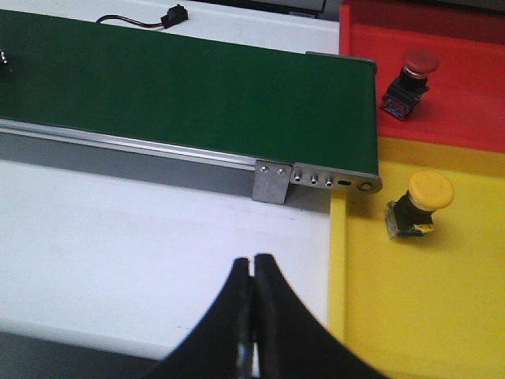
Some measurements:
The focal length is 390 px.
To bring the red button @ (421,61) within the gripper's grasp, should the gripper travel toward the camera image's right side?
yes
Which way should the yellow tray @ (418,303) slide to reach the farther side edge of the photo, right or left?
left
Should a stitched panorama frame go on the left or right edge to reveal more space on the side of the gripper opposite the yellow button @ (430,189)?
left
